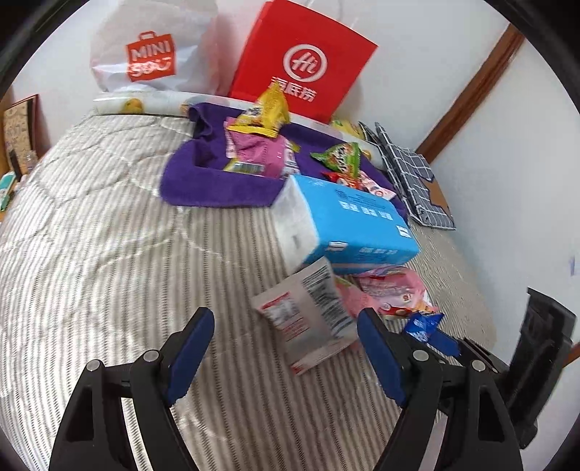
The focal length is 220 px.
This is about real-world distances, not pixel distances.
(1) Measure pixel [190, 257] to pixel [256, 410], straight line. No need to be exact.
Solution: 0.13 m.
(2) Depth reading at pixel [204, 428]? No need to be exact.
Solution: 0.10 m.
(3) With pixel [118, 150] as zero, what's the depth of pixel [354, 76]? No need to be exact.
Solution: 0.13 m.
